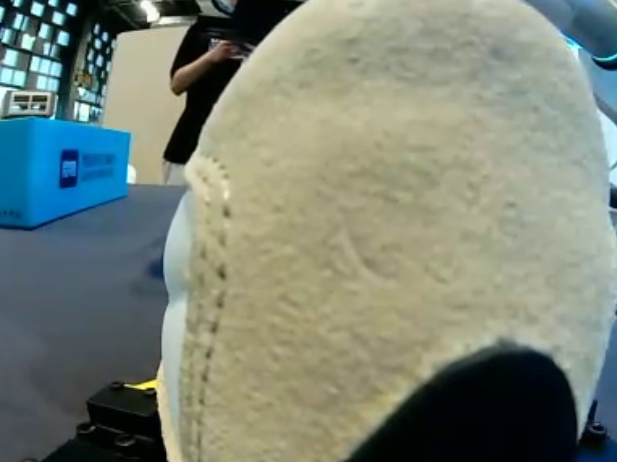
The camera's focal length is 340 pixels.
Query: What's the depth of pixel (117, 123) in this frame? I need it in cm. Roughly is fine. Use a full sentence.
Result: From the lens, pixel (117, 123) is about 236 centimetres away.
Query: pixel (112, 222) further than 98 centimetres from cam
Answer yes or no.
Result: no
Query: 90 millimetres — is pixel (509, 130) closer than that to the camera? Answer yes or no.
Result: yes
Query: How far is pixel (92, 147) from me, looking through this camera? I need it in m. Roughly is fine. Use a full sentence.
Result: In this image, the depth of pixel (92, 147) is roughly 0.49 metres.
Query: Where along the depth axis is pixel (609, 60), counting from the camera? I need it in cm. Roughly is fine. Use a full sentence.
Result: Seen from the camera, pixel (609, 60) lies at a depth of 36 centimetres.
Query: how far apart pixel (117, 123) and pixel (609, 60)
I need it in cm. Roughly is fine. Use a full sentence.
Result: A straight line from pixel (117, 123) to pixel (609, 60) would be 294 centimetres long.
